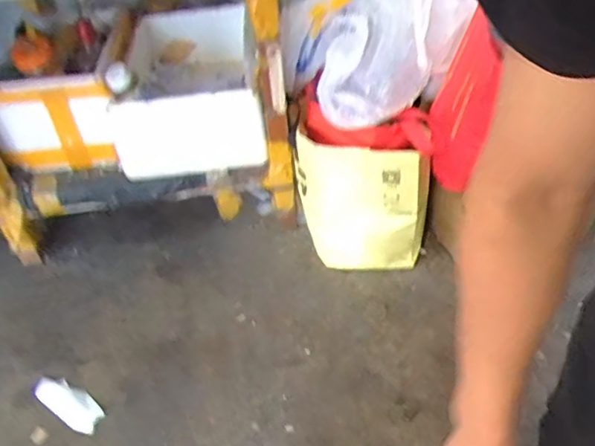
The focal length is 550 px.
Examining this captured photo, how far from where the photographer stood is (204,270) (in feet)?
3.511

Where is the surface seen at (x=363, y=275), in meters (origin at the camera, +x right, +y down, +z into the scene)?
(0.124, 0.098, 1.034)

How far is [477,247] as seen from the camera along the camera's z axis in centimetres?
38.2

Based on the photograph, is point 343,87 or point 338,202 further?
point 338,202

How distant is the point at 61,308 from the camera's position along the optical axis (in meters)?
0.980

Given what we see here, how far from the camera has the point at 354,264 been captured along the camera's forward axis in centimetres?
102.2

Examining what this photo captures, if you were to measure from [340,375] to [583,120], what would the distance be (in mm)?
652

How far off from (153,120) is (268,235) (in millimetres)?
323

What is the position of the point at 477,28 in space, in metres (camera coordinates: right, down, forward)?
(0.228, -0.246, 0.697)

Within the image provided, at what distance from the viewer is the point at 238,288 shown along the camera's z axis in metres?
1.024

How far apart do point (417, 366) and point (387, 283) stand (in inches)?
7.45

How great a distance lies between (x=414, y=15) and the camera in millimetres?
801

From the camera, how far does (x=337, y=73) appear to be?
858 millimetres

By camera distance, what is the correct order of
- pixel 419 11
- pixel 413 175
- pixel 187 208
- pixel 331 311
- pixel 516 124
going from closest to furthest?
pixel 516 124 < pixel 419 11 < pixel 413 175 < pixel 331 311 < pixel 187 208

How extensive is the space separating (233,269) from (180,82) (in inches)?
16.33

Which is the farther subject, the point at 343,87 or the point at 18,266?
the point at 18,266

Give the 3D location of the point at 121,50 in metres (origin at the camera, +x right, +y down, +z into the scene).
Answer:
(-0.324, -0.318, 1.014)

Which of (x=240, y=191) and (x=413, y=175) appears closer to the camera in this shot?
(x=413, y=175)

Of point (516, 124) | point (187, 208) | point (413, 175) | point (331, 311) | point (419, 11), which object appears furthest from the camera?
point (187, 208)

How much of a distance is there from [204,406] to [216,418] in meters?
0.026

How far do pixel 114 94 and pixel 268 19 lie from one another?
289 mm

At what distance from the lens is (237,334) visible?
94.5 centimetres

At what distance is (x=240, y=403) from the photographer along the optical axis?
0.847 meters
